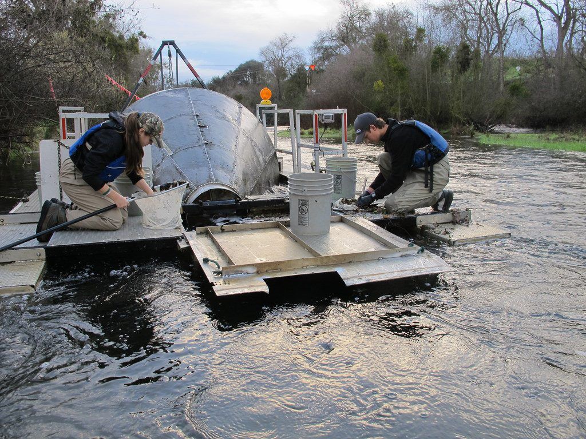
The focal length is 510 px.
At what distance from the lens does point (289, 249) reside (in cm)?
529

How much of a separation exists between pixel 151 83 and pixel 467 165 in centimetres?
2995

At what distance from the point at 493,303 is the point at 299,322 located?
174cm

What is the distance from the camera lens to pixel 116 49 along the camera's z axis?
25312mm

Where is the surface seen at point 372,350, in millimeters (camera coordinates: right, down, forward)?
(584, 964, 3744)

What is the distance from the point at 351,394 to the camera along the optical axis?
321 cm

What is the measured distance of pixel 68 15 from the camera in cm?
1285

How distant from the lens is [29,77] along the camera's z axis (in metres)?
10.9

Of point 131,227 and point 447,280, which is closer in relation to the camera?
point 447,280

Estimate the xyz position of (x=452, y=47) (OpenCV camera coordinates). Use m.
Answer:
(10.15, -10.95, 32.25)

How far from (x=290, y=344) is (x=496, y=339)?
5.10ft

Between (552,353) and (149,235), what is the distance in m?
4.27

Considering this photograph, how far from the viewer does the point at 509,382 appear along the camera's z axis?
329cm

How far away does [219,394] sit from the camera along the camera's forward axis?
322 cm

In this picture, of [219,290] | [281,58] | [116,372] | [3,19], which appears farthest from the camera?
[281,58]

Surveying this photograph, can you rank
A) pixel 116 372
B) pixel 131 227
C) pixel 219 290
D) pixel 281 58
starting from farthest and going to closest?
pixel 281 58
pixel 131 227
pixel 219 290
pixel 116 372

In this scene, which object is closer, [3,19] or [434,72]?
[3,19]

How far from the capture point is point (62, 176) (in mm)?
5859

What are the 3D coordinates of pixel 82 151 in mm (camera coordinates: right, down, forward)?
(-2332, -758, 5633)

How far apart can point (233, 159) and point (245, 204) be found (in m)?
0.86

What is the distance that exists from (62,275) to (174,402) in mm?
2856

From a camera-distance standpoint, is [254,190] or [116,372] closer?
[116,372]

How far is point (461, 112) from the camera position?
98.5 feet
